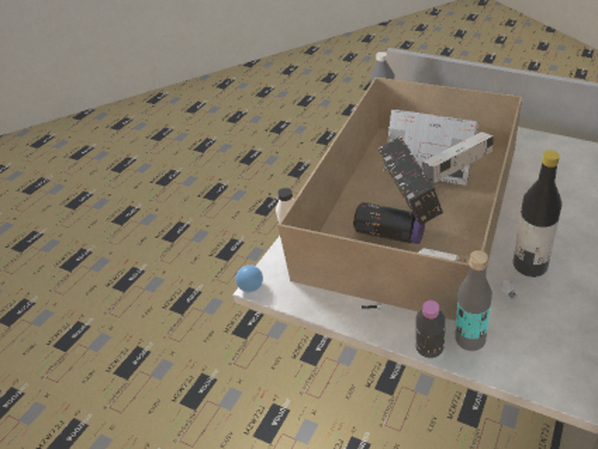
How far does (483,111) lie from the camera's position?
55.39 inches

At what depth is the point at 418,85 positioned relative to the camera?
1439 mm

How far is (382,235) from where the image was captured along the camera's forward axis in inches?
49.15

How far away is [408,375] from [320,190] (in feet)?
3.19

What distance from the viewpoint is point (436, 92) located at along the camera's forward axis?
1.43m

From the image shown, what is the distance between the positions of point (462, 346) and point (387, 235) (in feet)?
1.00

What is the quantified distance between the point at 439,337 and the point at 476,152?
46.7cm

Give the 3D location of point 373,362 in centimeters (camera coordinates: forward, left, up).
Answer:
(202.0, -27.8, -49.0)

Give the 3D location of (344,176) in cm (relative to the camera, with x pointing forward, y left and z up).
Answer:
(140.3, -12.0, 12.2)

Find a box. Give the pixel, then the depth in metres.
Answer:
(411, 180), 1.142 metres

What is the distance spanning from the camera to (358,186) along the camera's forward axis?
1.43 m

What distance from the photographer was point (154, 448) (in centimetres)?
194.7

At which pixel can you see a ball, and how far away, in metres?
[249, 279], 1.195 metres

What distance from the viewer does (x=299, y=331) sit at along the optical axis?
2169 millimetres

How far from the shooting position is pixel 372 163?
148.3cm

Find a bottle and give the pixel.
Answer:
[429,330]

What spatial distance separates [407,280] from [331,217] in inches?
13.28
